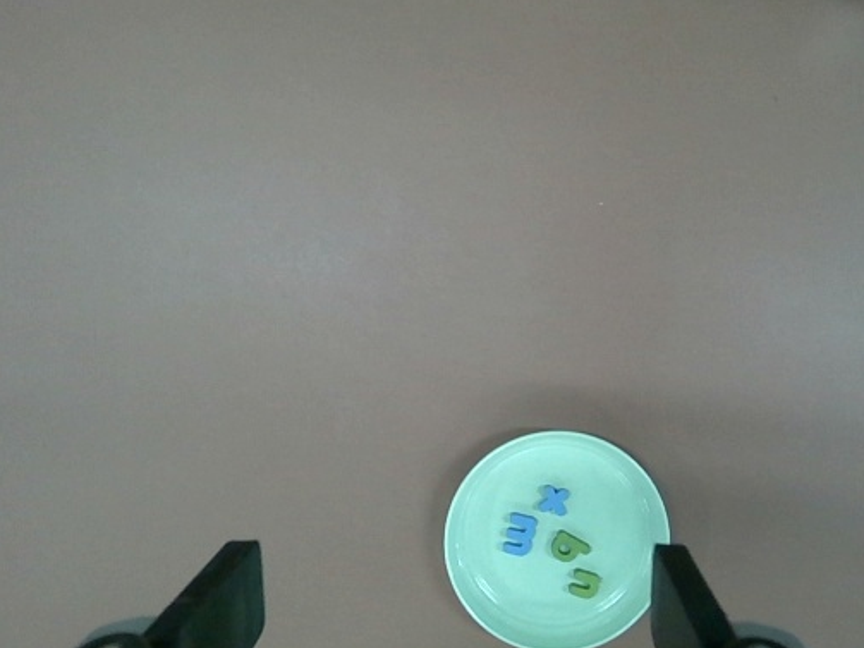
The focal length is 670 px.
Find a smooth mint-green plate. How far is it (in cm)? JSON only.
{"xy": [548, 597], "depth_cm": 61.1}
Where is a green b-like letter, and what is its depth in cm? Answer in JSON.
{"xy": [567, 545], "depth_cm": 60.4}
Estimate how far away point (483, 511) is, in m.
0.61
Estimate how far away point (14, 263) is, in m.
0.60
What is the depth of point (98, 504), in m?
0.61
